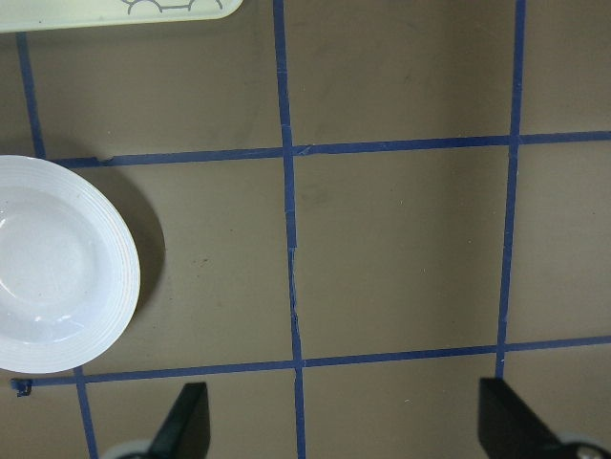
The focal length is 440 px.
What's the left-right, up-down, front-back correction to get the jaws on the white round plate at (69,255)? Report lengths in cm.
26.0 centimetres left, 0.3 centimetres up and 30.0 centimetres forward in the gripper frame.
